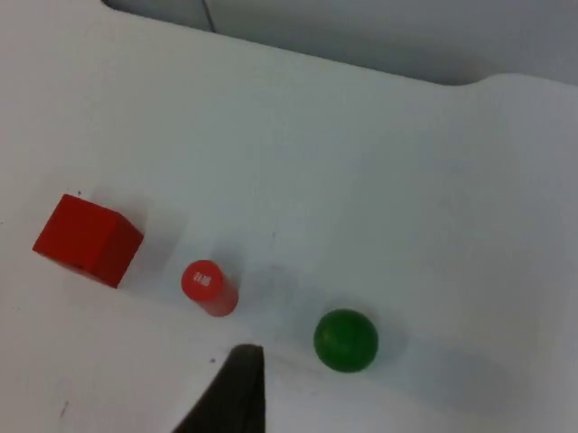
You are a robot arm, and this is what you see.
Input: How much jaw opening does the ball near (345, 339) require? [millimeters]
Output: Approximately 43 millimeters.
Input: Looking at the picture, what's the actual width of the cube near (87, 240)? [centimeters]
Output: Just about 6.6 centimeters.
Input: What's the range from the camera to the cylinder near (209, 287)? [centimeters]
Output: I'd say 36.0 centimeters.
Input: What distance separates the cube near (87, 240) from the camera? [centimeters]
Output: Approximately 38.8 centimeters.
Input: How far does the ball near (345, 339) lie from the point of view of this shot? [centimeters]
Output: Around 36.1 centimeters.
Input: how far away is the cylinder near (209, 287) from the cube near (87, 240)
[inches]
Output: Around 3.9 inches.
